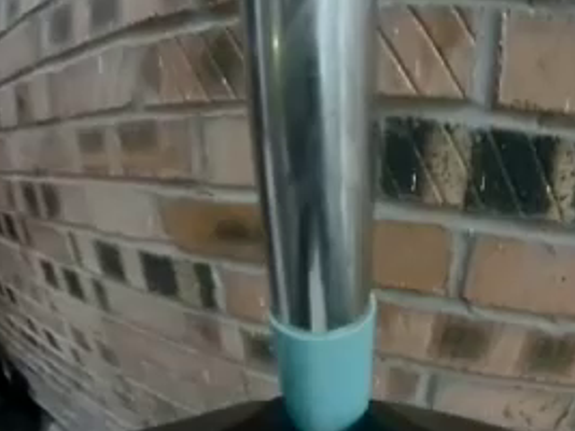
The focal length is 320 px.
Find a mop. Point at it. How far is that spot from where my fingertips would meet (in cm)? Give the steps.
Where the fingertips would meet: at (310, 396), depth ≈ 10.7 cm
Mop: at (304, 29), depth ≈ 5.8 cm
Forward = object depth - fingertip depth = 5.8 - 10.7 = -4.9 cm
Right of the fingertips ≈ 0.2 cm
Down from the fingertips ≈ -9.6 cm
Total distance = √(forward² + right² + down²) = √((-4.9)² + 0.2² + (-9.6)²) = 10.8 cm
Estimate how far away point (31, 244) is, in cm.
39.2
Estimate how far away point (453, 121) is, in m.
0.166
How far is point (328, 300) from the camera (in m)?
0.075
